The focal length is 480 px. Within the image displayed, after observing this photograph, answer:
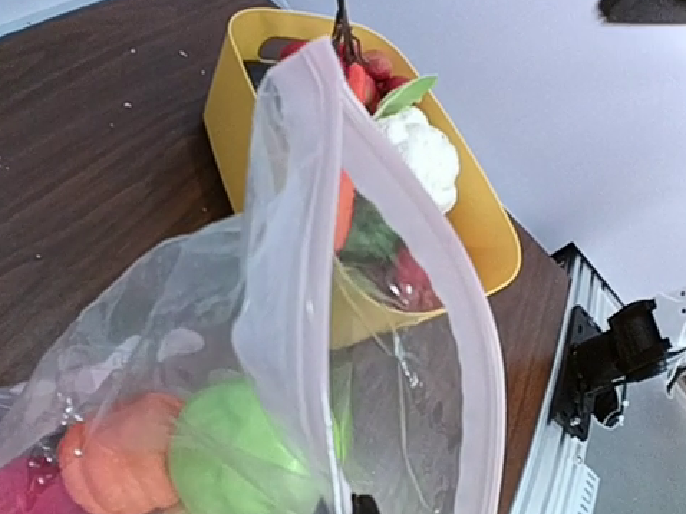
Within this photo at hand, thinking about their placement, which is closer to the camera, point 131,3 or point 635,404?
point 131,3

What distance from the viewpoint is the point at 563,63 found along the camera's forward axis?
1.827ft

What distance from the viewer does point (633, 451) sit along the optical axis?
55.6cm

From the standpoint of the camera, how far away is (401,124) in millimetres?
390

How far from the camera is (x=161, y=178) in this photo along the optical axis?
1.311ft

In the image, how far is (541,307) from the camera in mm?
596

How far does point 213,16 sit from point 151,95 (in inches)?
7.34

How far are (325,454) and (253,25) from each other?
0.416 m

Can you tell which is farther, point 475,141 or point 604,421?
point 475,141

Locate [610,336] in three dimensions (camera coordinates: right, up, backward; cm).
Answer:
(32.1, -9.4, -51.3)

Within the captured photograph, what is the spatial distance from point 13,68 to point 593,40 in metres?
0.663

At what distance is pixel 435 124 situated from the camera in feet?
1.536

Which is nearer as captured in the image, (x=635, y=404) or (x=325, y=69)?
(x=325, y=69)

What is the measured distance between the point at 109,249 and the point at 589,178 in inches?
24.36

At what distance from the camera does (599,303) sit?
68.3cm

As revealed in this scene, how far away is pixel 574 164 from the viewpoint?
2.073 feet

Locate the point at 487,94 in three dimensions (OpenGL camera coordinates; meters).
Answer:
(0.201, 0.228, -0.630)
